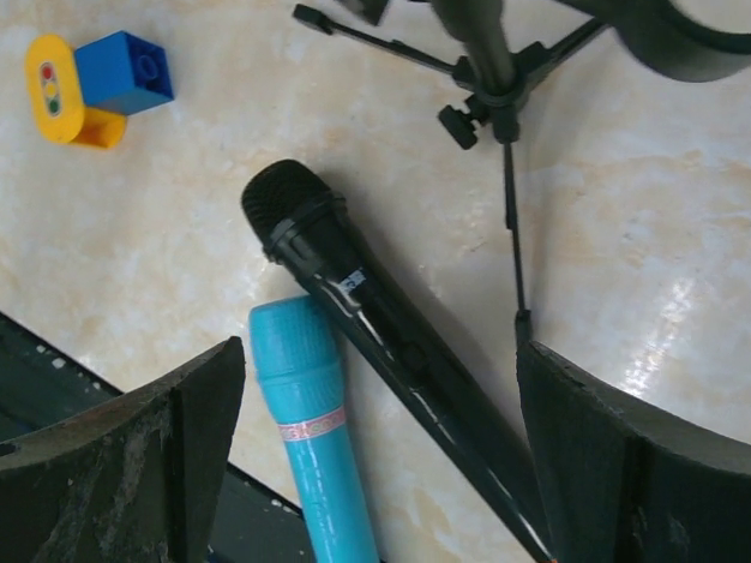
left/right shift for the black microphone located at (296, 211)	Left by 4 centimetres
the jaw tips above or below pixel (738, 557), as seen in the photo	Above
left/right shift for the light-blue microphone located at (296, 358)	Left by 4 centimetres
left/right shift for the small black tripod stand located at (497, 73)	Right by 4 centimetres
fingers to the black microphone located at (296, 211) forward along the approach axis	10 centimetres
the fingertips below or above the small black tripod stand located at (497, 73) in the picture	Below
